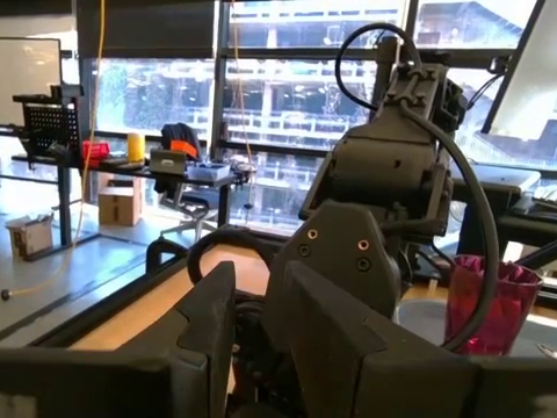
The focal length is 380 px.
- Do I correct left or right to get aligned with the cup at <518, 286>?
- right
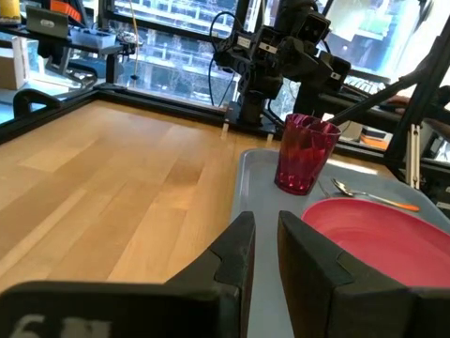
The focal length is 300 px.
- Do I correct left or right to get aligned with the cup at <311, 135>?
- right
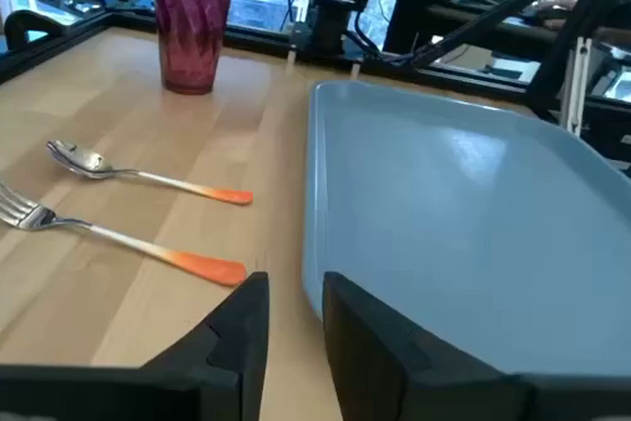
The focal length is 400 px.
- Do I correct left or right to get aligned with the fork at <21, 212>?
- left
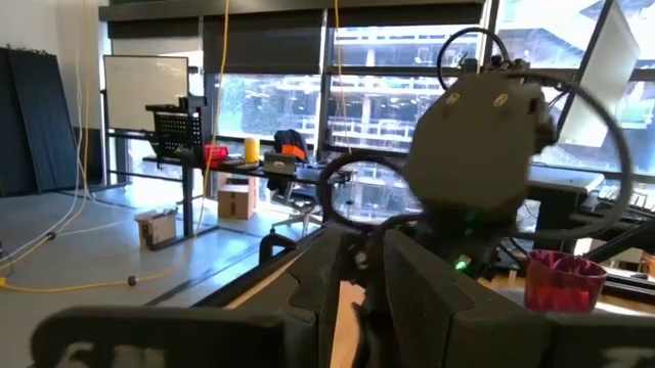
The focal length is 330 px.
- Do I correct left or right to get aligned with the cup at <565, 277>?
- right
